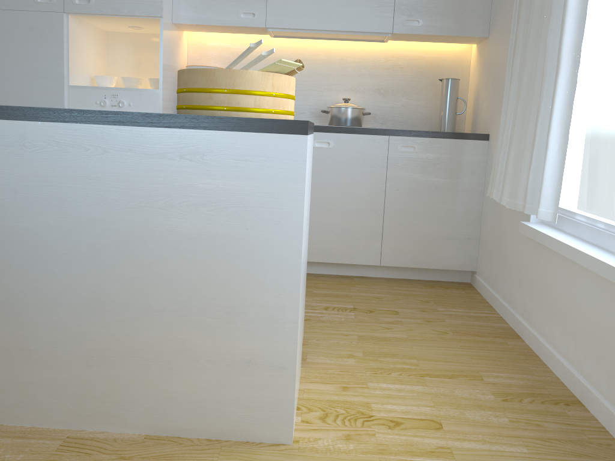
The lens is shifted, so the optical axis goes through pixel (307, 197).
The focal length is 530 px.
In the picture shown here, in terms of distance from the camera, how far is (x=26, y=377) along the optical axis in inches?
62.0

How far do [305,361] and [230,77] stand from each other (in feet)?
3.92

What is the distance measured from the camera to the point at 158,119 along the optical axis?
146cm

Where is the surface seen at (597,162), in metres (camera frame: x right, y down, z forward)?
(1.14, -0.14, 2.09)

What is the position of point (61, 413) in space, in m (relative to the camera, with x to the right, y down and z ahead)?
(-0.73, 0.65, 1.59)

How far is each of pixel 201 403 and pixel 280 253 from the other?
51cm

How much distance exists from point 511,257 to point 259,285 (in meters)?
1.68

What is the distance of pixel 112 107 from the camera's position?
3.29 meters

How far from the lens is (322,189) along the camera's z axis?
328 cm

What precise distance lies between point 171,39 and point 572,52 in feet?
7.74

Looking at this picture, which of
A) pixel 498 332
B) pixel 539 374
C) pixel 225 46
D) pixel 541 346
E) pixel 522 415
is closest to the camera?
pixel 522 415

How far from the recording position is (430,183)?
3.25m

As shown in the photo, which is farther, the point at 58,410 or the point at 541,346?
the point at 541,346

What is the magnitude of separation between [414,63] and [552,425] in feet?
8.57

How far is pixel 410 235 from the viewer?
3.30 m

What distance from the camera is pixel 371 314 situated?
8.92ft

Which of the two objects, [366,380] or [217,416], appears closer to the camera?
[217,416]

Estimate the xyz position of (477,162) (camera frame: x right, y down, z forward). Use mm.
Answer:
(1030, -207, 3226)

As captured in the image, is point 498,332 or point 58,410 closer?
point 58,410

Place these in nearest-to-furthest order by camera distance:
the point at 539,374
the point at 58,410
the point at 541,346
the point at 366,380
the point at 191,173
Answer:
the point at 191,173, the point at 58,410, the point at 366,380, the point at 539,374, the point at 541,346

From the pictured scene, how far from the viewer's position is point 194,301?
1.53m

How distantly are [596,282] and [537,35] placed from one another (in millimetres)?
1078

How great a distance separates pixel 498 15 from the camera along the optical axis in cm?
316
